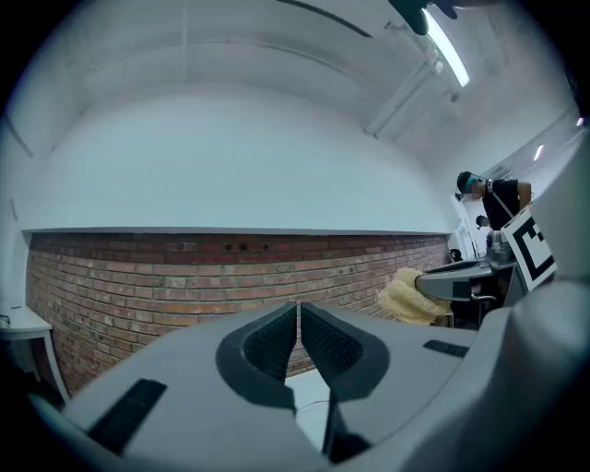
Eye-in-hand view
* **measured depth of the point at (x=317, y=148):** 92.0 centimeters
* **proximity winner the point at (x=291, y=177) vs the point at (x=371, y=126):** the point at (x=291, y=177)
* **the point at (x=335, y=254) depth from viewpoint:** 84.2 centimeters
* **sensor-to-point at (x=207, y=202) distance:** 54.2 centimeters
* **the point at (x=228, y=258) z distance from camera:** 63.0 centimeters
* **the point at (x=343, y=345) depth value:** 6.1 centimeters
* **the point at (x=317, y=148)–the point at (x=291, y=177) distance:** 40.2 centimeters
